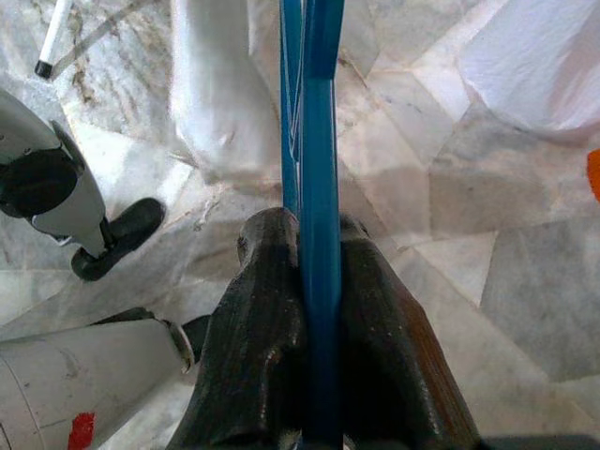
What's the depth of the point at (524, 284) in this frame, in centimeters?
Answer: I'd estimate 74.8 centimeters.
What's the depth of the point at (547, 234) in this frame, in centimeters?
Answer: I'd estimate 77.8 centimeters.
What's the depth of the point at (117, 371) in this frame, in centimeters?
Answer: I'd estimate 26.2 centimeters.
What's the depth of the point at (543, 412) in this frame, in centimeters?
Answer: I'd estimate 69.3 centimeters.
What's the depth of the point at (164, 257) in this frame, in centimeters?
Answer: I'd estimate 70.3 centimeters.
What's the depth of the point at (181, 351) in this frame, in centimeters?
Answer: I'd estimate 41.2 centimeters.
